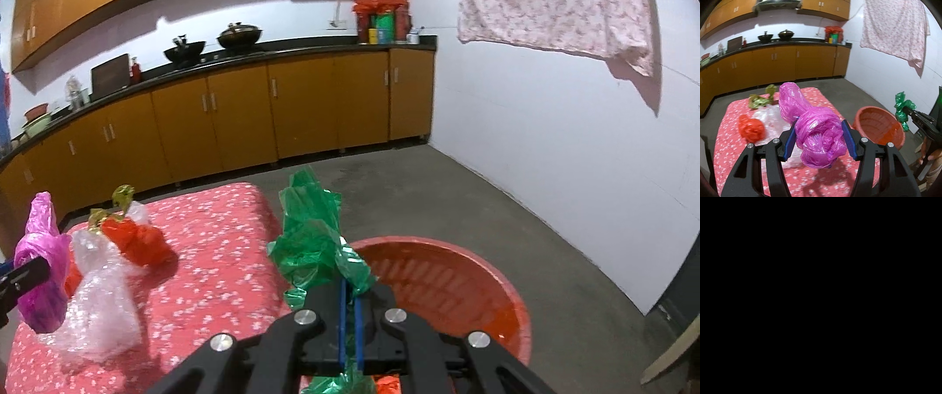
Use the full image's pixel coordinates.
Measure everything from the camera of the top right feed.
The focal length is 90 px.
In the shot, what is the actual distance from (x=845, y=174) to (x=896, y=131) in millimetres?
368

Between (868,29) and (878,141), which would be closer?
(878,141)

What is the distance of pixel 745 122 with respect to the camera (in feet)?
0.64

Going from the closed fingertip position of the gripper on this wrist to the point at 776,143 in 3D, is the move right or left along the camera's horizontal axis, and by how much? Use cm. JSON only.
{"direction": "left", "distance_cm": 3.8}

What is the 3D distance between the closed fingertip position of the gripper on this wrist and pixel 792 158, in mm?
134

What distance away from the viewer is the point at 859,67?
1.72m

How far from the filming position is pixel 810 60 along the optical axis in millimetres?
1612

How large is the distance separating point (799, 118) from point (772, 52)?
5.138 ft

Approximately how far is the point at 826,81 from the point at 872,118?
5.075ft

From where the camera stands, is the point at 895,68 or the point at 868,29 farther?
the point at 868,29

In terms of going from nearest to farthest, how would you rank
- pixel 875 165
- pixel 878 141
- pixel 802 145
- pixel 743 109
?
1. pixel 802 145
2. pixel 875 165
3. pixel 743 109
4. pixel 878 141

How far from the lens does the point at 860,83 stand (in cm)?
177.9

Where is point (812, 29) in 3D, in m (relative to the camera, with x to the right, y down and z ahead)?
(-0.205, -1.610, 1.728)

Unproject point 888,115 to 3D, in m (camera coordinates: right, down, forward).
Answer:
(0.378, 0.096, 0.415)

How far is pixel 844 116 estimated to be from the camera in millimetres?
1114

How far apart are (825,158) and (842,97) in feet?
4.72

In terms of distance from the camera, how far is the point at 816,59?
5.449 ft

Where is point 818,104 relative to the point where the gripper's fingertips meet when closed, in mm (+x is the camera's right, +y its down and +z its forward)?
(-11, -7, 291)

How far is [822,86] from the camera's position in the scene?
169.3 cm

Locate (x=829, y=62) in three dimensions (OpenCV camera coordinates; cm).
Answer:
(17.9, -72.8, 180.6)

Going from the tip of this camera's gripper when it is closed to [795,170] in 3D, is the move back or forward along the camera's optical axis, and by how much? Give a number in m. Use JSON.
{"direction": "forward", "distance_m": 0.047}

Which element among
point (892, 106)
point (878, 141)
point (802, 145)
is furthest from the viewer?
point (892, 106)

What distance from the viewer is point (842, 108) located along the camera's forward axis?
1.23m

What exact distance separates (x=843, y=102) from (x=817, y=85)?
0.61 metres

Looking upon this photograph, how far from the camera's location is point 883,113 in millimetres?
435

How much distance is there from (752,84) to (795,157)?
1.70m

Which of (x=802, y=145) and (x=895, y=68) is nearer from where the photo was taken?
(x=802, y=145)
